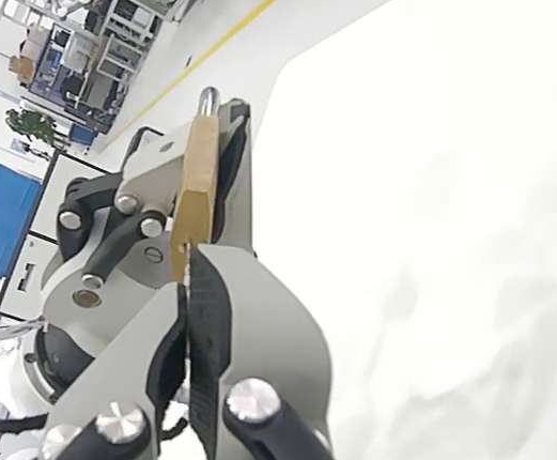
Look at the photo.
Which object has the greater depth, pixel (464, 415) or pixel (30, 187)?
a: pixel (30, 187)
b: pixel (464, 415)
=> a
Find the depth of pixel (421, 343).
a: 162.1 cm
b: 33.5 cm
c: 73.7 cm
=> b
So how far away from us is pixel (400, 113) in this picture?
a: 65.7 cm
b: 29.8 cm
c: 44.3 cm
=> c
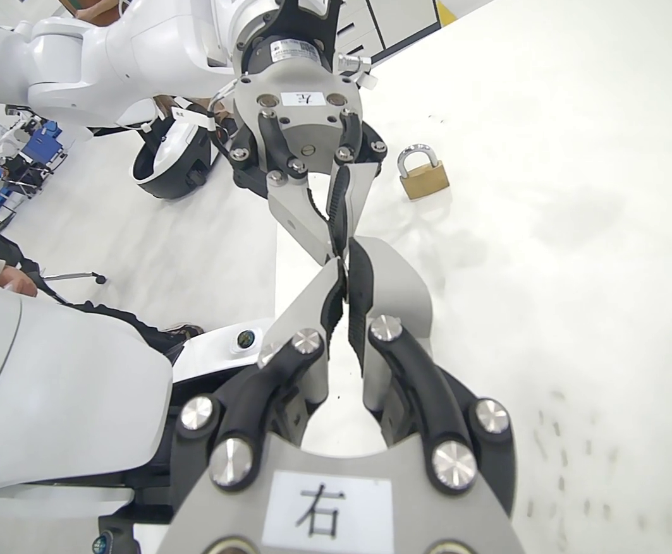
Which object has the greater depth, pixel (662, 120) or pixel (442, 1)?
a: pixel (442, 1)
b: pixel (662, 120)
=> a
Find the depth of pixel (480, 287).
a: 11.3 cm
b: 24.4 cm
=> b
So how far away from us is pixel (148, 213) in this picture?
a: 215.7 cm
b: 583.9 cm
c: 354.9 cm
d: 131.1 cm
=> a
